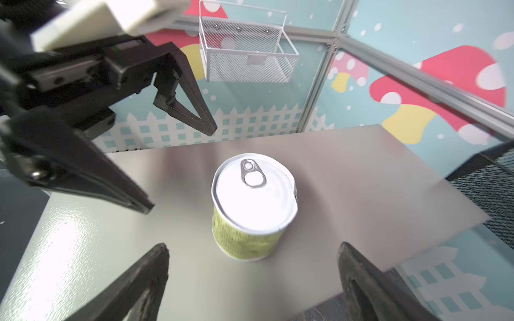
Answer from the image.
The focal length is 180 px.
sideways move to the silver-lidded can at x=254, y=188 ... 3 mm to the right
forward reach from the fingertips to the silver-lidded can ... 63 mm
